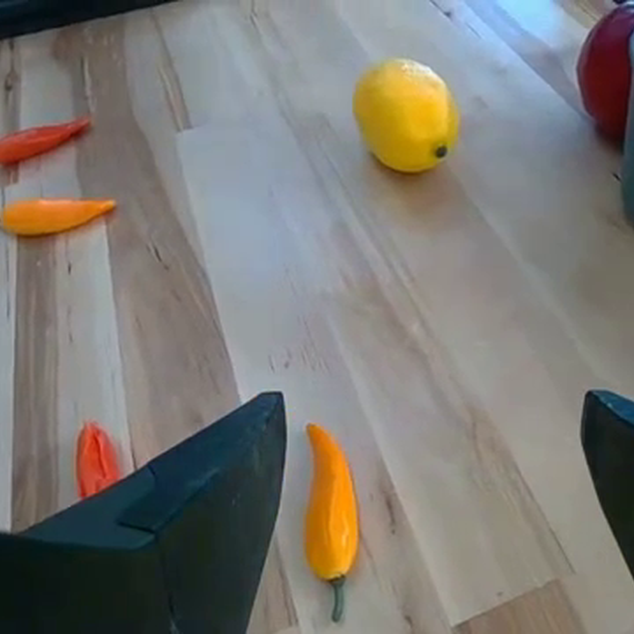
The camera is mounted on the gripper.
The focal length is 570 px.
Give me the range from the camera to the yellow lemon. Give it in inches. Number only.
Answer:
11
Can you tell how far the thin orange pepper seen at x=25, y=143 is from the camera? Give it in inches. Number only.
Answer:
13
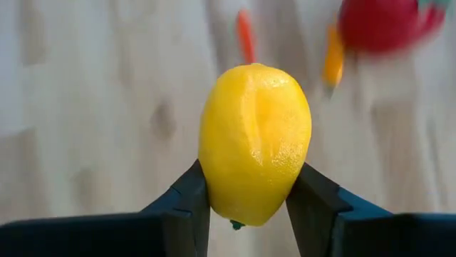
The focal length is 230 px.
Give me the range from the camera to the lemon. Give it in inches. Number only.
Answer:
3
Can you tell how far the red tomato is from the camera? Give it in inches. Number only.
Answer:
7
